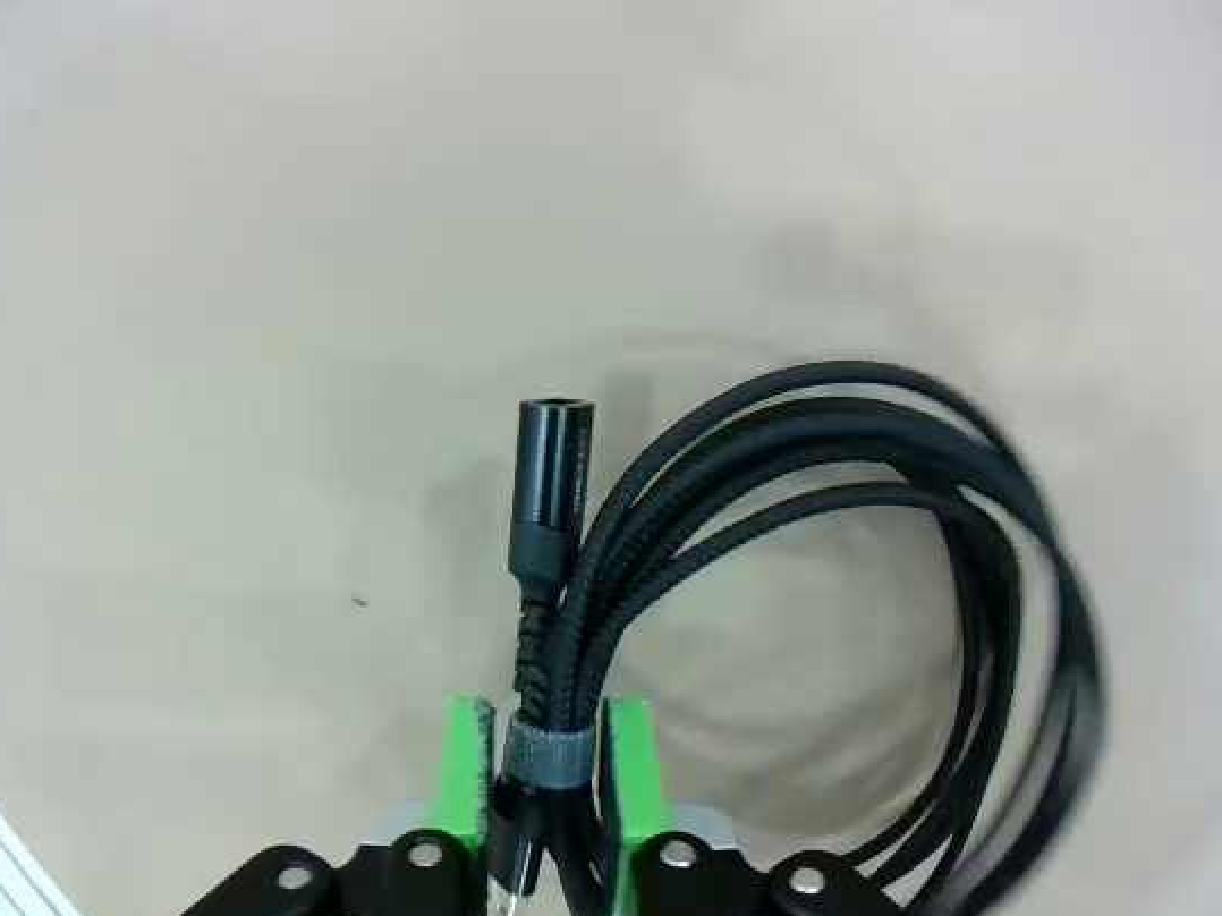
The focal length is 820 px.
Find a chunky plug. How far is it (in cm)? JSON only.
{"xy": [552, 475], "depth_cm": 12.9}
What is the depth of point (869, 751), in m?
0.184
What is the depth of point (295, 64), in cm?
16.1
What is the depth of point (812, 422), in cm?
14.2
